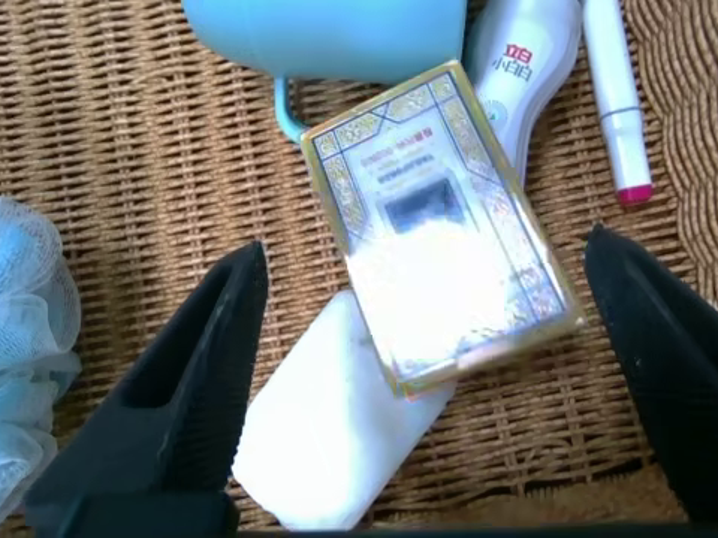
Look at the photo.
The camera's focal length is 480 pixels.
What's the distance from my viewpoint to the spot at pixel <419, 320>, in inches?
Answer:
5.5 in
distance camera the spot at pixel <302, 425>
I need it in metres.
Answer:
0.178 m
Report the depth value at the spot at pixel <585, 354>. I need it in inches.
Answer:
7.7 in
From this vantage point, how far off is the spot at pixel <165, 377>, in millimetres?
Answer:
90 mm
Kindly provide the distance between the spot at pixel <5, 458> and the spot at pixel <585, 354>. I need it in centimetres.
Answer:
20.8 cm
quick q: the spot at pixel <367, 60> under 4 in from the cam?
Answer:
nope
